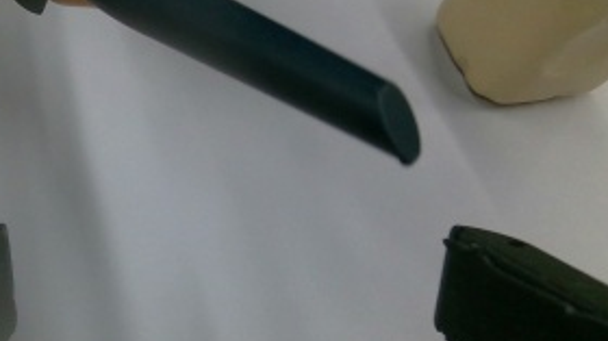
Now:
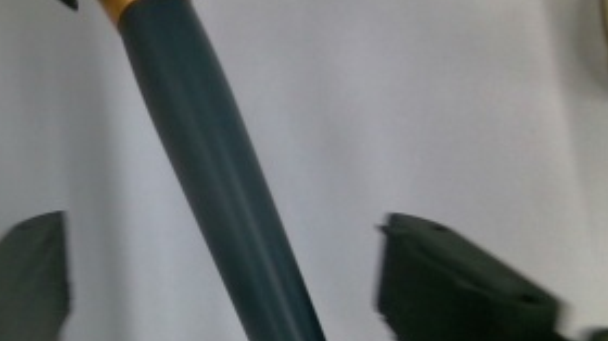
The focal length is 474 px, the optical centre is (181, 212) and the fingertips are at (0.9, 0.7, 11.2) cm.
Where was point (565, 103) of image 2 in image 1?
[445, 118]
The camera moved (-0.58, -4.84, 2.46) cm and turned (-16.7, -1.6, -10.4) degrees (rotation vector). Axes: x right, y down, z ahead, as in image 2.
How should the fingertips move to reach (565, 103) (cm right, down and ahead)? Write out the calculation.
Same point in image 1: (445, 118)
Lens distortion: small
With the camera's turn undone = (445, 118) rotated by (16.7, 1.6, 10.4) degrees = (516, 18)
Disparity in y = 18 − 103 = -85 px
Pixels from centre = 18 − 212 = -194 px
Depth = (focal length × move down − pixels from centre × move ahead) / disparity = (474 × (-4.84) − (-194) × 2.46) / (-85) = (-2294.16 − (-477.24)) / (-85) = -1816.92 / (-85) = 21.4 cm
Right of the camera ≈ 17.6 cm
Down from the camera ≈ -5.0 cm
Offset = (right, down, depth) − fingertips = (17.6, -5.0, 21.4) − (0.9, 0.7, 11.2) = (16.7, -5.7, 10.2) cm
Between the fingers? no
